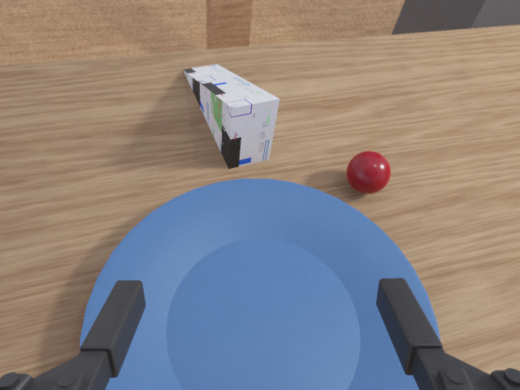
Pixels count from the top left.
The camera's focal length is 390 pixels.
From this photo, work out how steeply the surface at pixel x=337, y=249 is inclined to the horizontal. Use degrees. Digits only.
19
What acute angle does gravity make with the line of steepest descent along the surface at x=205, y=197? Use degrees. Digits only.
72
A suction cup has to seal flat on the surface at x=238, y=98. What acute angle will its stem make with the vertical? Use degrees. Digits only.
25
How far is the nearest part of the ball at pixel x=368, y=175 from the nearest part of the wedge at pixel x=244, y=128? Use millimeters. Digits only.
71
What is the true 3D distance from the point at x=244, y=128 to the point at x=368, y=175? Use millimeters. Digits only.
111
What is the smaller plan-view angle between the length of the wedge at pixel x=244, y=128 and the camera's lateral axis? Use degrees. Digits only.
68
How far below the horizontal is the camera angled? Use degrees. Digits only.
53
